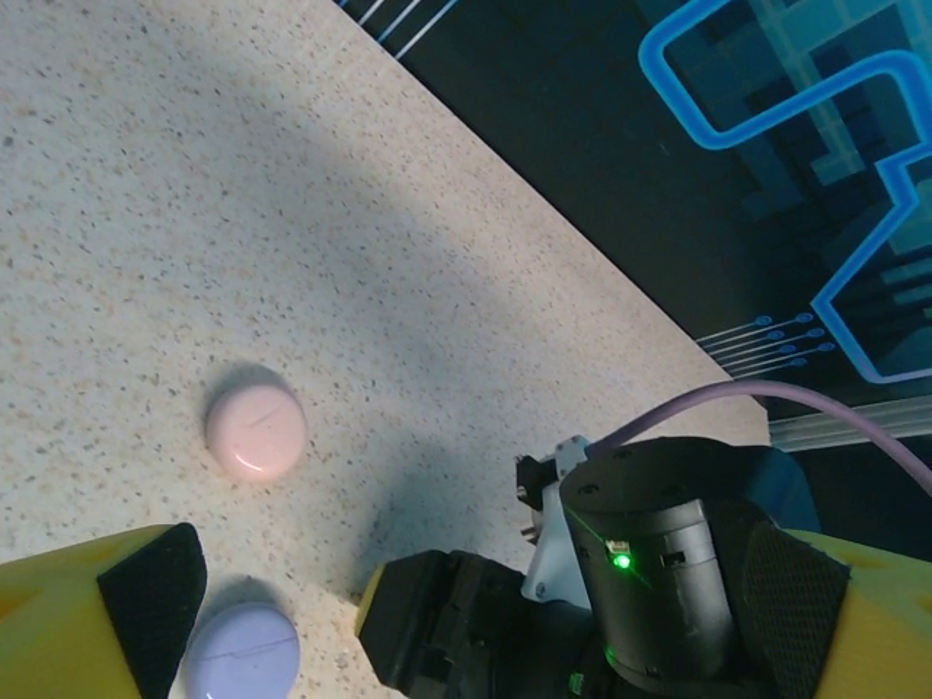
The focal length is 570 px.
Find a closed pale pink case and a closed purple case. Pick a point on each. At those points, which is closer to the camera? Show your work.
Closed pale pink case: pixel (257, 431), depth ≈ 27.3 cm
Closed purple case: pixel (241, 656), depth ≈ 23.9 cm
Compare the depths: 23.9 < 27.3
Closer: closed purple case
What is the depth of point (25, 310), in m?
0.236
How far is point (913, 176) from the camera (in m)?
0.481
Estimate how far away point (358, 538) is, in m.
0.317
